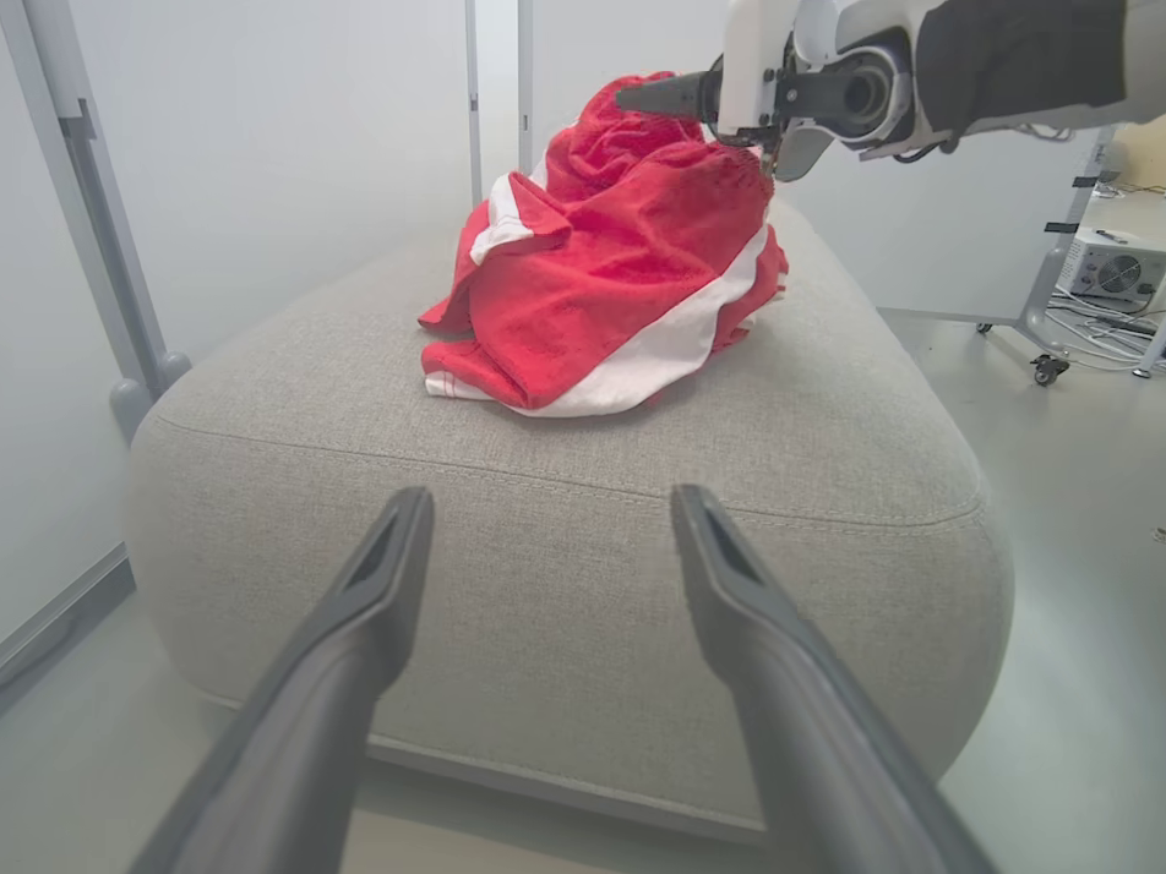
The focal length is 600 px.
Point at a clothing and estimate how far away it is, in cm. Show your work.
Pixel: (610, 274)
Endpoints: (504, 175), (683, 377)
Apparent size = √((683 − 504)² + (377 − 175)²) = 270 px
Physical size ≈ 16.0 cm
Depth = focal length × physical size / apparent size = 600 × 16.0 / 270 = 35.6 cm
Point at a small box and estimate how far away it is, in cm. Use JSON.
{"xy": [1112, 263], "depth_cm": 185.9}
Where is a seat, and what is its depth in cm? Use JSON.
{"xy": [856, 433], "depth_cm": 33.0}
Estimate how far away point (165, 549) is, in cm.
37.8
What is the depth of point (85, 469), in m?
0.60
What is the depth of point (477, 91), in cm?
139.4
